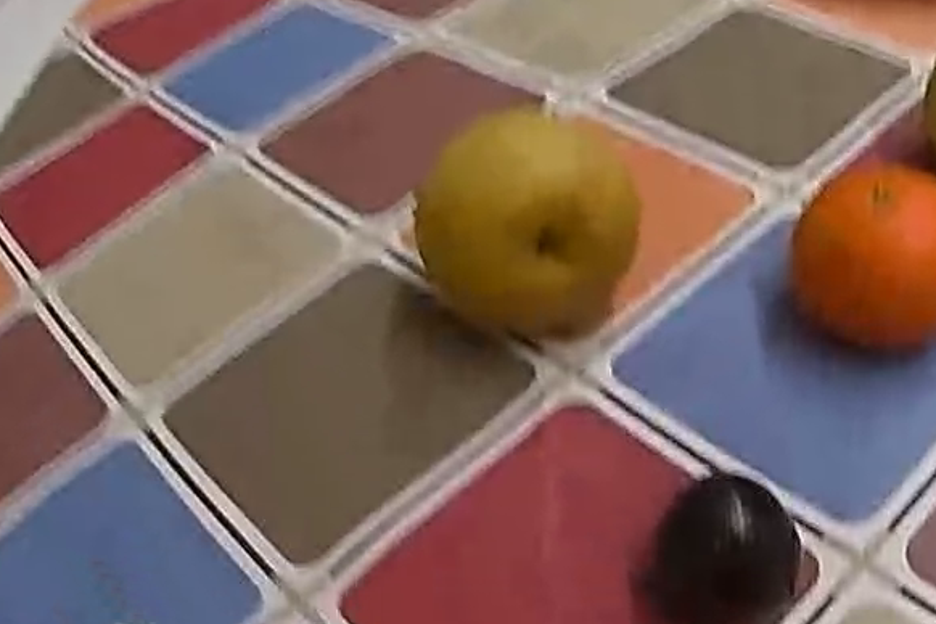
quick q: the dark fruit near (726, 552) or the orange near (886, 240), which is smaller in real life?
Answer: the dark fruit
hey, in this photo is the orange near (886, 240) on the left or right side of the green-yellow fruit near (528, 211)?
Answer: right
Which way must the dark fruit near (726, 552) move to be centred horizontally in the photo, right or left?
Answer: left
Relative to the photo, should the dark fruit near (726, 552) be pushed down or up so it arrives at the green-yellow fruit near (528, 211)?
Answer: up
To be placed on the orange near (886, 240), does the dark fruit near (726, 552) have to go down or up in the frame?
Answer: up
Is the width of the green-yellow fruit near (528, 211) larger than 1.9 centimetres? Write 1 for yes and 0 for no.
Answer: 1
